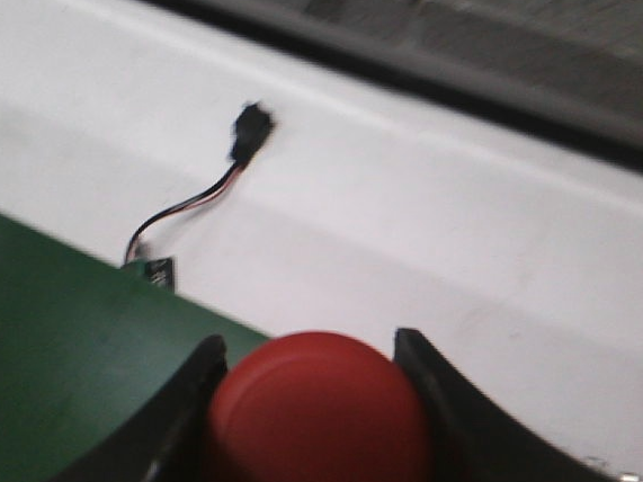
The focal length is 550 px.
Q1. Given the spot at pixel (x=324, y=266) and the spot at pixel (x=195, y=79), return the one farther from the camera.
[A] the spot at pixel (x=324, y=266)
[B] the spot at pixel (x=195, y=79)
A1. [B]

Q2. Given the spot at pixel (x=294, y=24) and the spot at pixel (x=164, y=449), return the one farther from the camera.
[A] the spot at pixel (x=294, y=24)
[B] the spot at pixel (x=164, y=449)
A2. [A]

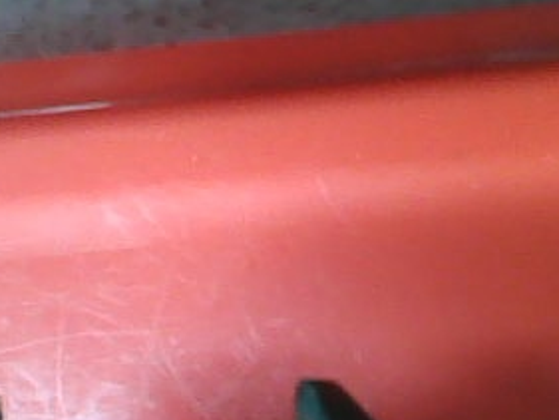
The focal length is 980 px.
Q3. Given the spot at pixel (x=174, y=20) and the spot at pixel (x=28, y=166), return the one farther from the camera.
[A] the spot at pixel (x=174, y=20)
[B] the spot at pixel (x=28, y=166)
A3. [B]

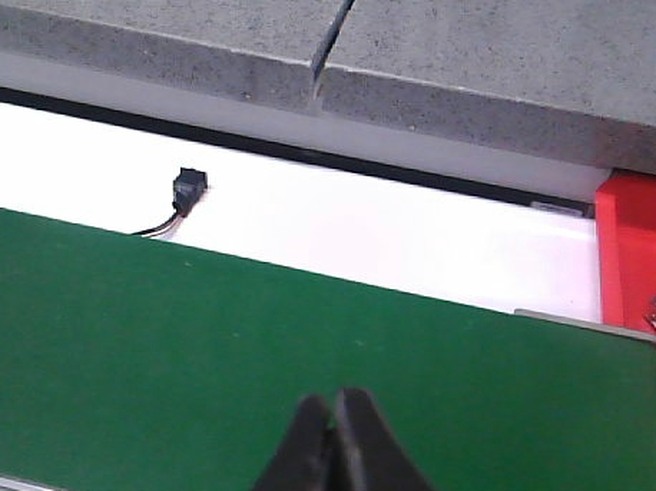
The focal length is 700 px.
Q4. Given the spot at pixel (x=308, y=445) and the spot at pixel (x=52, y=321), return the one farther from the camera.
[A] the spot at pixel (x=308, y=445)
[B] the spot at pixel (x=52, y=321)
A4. [B]

